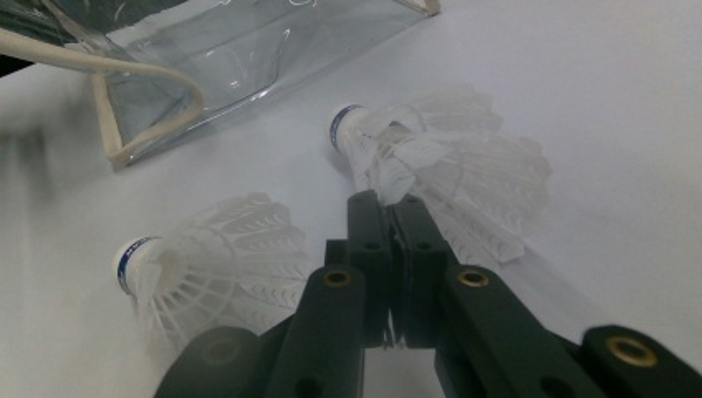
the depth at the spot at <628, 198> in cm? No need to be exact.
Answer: 14
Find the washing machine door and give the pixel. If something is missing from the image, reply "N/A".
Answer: N/A
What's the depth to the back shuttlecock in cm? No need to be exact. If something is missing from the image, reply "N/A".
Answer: 13
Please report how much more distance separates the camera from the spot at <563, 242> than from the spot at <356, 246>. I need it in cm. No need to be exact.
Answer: 5
